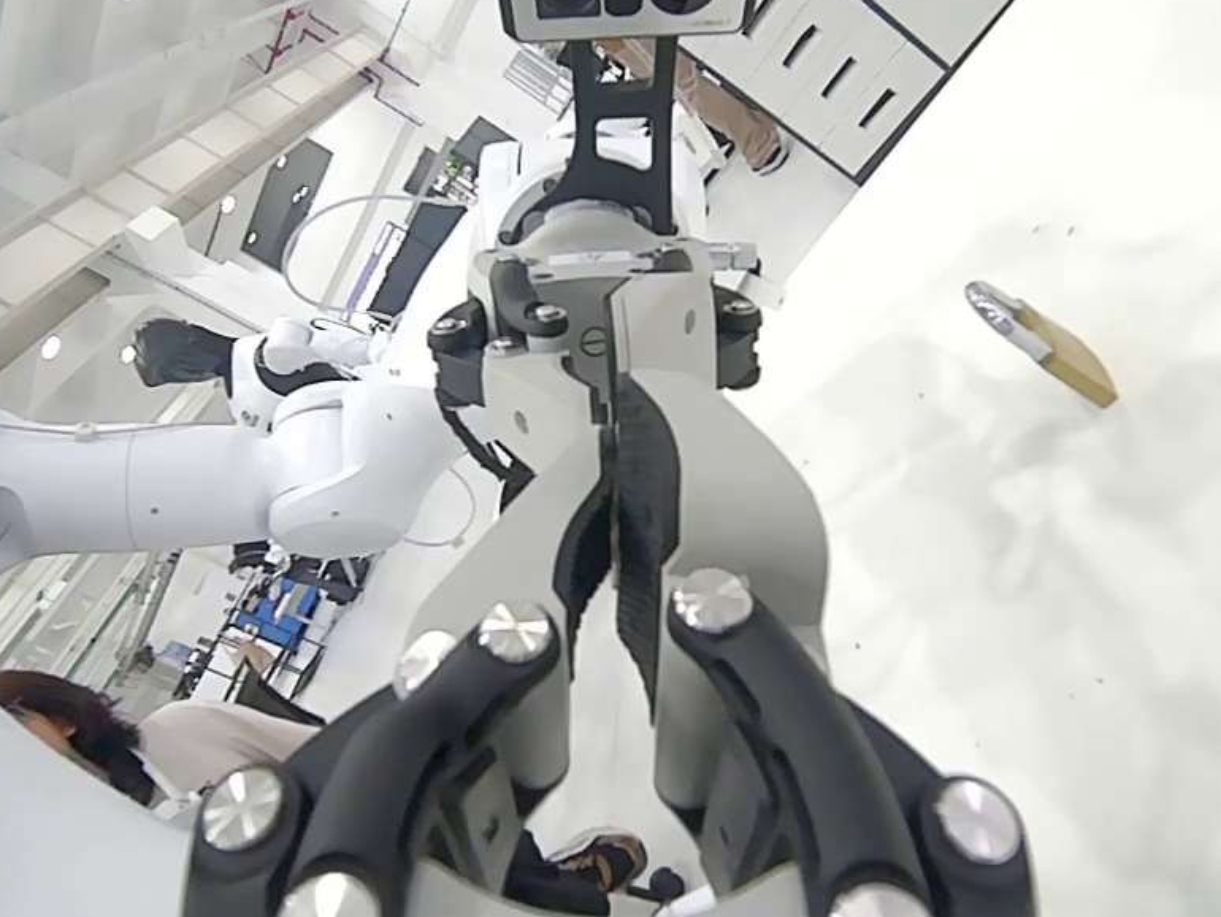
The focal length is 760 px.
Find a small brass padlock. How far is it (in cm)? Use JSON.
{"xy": [1052, 345], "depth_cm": 27.6}
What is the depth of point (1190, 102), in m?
0.305
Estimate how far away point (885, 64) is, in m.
1.770
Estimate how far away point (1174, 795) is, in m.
0.201
